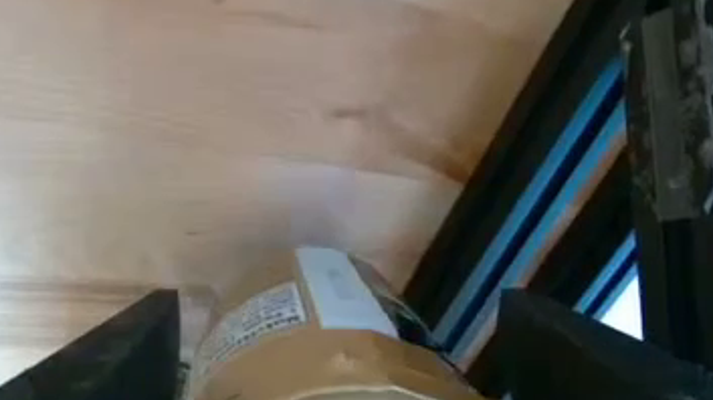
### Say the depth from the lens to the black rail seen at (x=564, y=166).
19.5 cm

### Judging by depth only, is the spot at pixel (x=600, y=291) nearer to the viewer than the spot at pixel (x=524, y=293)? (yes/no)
no

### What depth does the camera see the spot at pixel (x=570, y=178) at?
19.6 cm

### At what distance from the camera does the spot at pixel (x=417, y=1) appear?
15.8 cm

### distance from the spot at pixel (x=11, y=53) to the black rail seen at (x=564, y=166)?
14.8 cm

